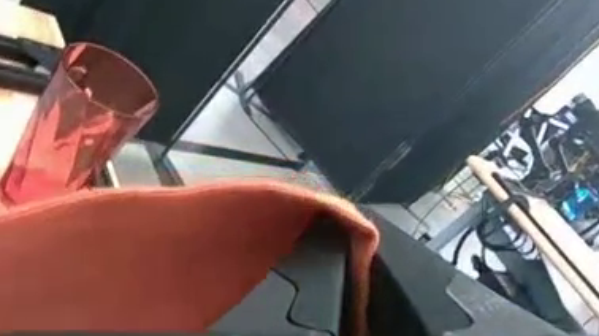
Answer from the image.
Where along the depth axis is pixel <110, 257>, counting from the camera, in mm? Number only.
103

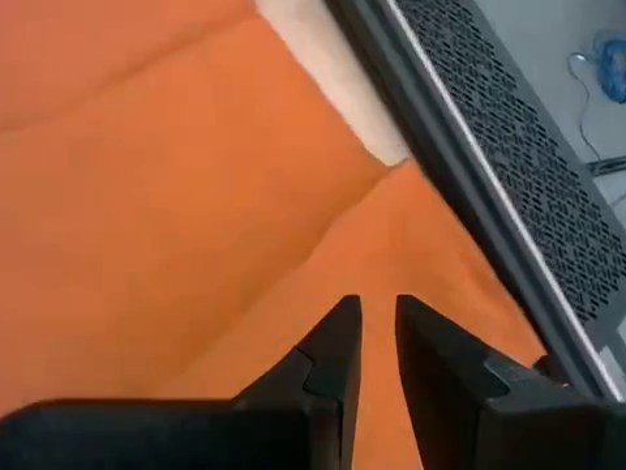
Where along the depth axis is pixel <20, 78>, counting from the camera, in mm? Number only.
164

